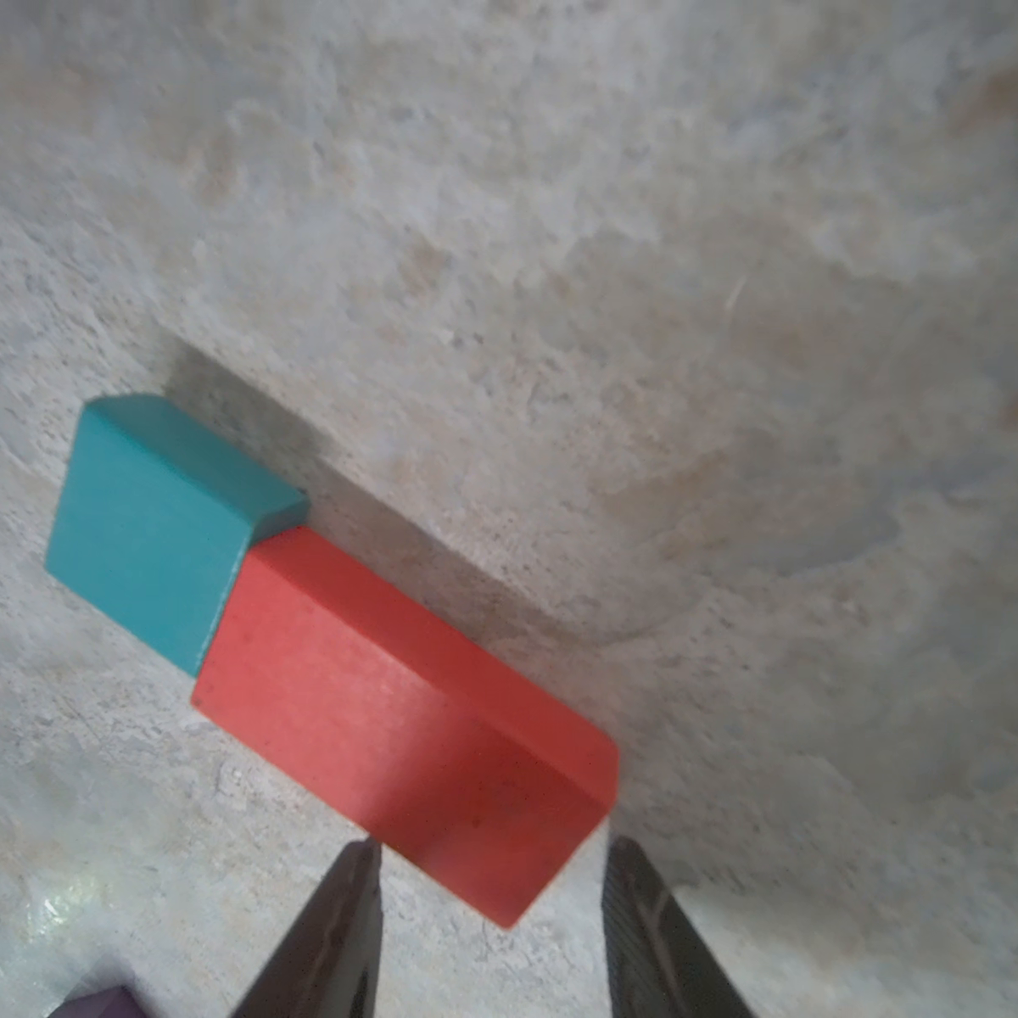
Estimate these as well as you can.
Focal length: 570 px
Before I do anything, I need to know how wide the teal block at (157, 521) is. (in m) approximately 0.030 metres
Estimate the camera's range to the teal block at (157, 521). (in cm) approximately 8.3 centimetres
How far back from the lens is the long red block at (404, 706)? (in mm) approximately 81 millimetres
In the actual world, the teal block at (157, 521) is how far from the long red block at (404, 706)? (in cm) approximately 4.4 centimetres
